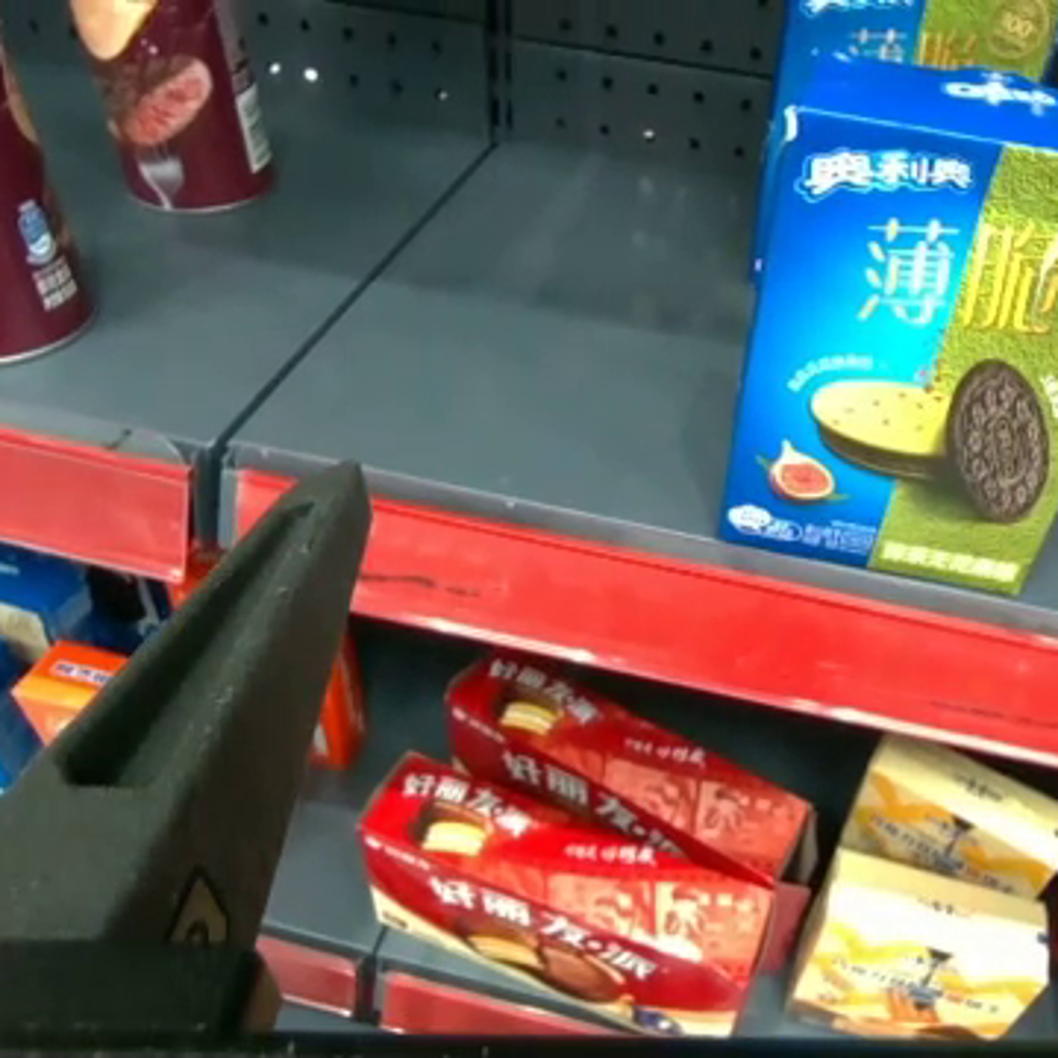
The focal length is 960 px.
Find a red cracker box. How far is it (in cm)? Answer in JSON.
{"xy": [592, 912], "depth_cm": 49.8}
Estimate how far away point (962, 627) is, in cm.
26.5
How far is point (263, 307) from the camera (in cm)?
36.9
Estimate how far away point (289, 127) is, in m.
0.489
